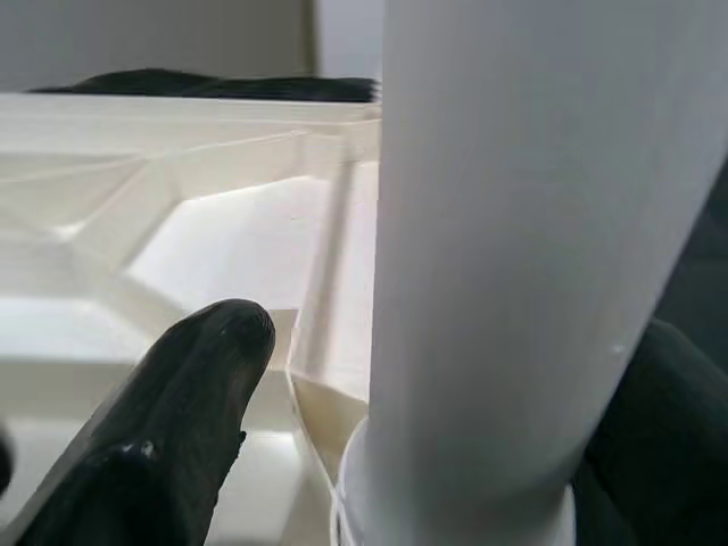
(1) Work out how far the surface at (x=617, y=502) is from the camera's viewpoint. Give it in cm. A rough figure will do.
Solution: 7
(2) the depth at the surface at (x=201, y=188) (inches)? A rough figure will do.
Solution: 12
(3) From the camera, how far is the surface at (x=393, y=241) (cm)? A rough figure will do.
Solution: 6
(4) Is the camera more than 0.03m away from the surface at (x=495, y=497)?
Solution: yes
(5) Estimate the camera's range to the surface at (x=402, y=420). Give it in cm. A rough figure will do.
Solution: 6
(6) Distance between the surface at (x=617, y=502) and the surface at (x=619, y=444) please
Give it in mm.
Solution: 9
